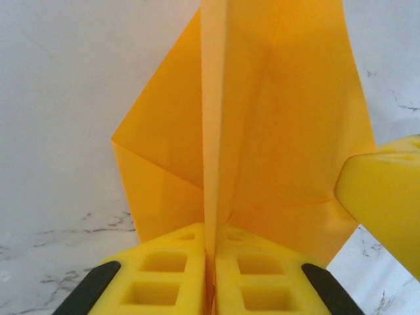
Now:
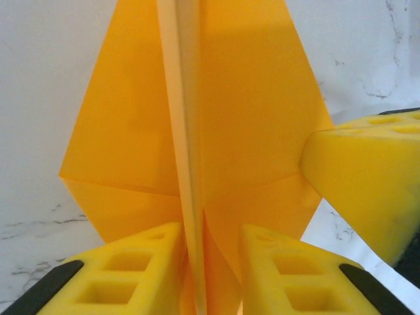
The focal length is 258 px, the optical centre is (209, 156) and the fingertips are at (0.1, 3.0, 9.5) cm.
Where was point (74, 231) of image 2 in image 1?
[101, 241]
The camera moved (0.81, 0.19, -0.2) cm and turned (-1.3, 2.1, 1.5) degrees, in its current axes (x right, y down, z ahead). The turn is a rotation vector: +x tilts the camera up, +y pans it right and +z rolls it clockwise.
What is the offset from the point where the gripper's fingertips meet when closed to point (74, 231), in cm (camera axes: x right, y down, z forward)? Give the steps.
Match in image 1: (101, 241)
Lens distortion: small
Without the rotation = (101, 241) rotated by (1.3, -2.1, -1.5) degrees = (93, 239)
Disparity in x = 93 - 74 = 19 px
Pixels from centre = 93 - 209 = -116 px
Depth = (focal length × move right - pixels from centre × move ahead) / disparity = (258 × 0.81 - (-116) × (-0.2)) / 19 = (208.98 - 23.2) / 19 = 185.78 / 19 = 9.8 cm
Right of the camera = (x - centre x) × depth / focal length = (74 - 209) × 9.8 / 258 = -5.1 cm
Down from the camera = (y - centre y) × depth / focal length = (231 - 156) × 9.8 / 258 = 2.8 cm
From the fingertips = (right, down, depth) - fingertips = (-5.1, 2.8, 9.8) - (0.1, 3.0, 9.5) = (-5.2, -0.2, 0.3) cm
Is that point where the fingertips would close? no
